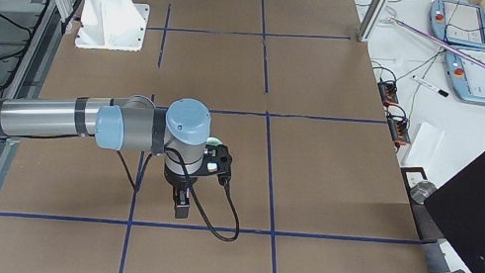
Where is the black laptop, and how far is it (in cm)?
(475, 209), 82.4 cm
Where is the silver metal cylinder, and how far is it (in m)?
(422, 190), 1.099 m
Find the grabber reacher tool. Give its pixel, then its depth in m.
(416, 30), 1.642 m
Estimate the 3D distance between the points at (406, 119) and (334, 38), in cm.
41.1
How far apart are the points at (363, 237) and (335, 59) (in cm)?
68.2
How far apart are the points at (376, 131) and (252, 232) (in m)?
0.55
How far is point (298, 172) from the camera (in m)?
1.12
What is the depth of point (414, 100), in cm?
140.1
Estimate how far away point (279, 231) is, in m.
1.01
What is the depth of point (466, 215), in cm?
85.8
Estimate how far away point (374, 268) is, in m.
0.96
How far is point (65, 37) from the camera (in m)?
1.45
